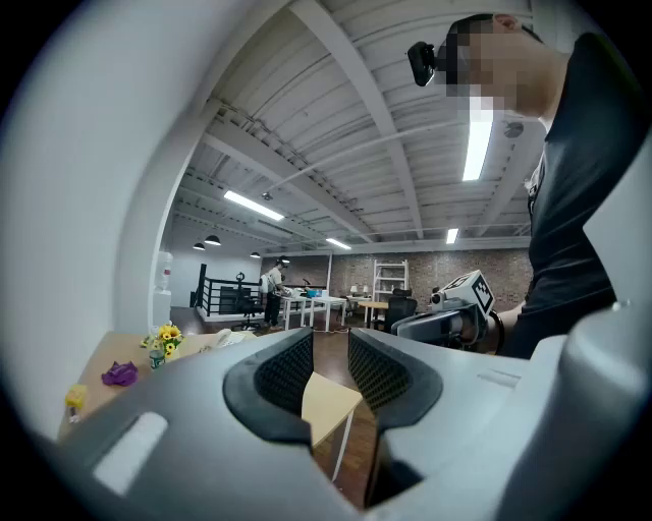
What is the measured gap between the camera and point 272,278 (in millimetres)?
3226

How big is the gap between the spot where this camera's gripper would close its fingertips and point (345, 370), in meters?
2.311

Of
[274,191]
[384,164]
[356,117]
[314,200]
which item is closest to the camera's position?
[356,117]

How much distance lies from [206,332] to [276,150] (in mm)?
3373

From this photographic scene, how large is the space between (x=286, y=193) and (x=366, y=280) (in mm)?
3737

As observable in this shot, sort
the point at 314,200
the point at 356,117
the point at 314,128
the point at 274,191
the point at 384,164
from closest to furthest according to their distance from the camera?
the point at 356,117, the point at 314,128, the point at 384,164, the point at 314,200, the point at 274,191

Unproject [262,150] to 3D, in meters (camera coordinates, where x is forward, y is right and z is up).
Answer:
(1.739, -0.878, 1.429)

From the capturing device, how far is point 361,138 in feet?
5.366

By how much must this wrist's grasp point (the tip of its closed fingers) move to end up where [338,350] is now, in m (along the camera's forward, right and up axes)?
(2.355, 0.190, -1.631)

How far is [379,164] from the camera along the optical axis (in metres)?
2.020

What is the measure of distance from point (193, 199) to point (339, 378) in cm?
529.8

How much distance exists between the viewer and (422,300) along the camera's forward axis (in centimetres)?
412.0

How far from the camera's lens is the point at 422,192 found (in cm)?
249.7

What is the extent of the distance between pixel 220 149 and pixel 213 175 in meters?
1.406

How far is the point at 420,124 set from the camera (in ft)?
3.988

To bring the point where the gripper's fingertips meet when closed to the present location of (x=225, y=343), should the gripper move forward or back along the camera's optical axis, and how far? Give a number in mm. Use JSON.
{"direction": "forward", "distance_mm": 614}

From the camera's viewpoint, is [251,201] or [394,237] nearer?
[251,201]

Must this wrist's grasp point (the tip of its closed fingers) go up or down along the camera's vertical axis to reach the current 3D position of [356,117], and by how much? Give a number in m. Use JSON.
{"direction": "up", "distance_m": 1.586}

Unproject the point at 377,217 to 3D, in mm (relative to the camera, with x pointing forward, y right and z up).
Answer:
(3795, 1286, 999)

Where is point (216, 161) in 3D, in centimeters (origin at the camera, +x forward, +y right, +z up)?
(204.6, -190.3, 162.6)

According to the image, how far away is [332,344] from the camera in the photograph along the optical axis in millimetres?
2710

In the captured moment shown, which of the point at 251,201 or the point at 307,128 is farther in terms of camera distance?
the point at 251,201

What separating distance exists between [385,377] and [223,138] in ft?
7.461

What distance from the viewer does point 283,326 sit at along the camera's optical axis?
11.324ft

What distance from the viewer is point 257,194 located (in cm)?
303.0

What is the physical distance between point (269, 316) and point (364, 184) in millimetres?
3388

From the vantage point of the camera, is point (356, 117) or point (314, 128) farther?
point (314, 128)
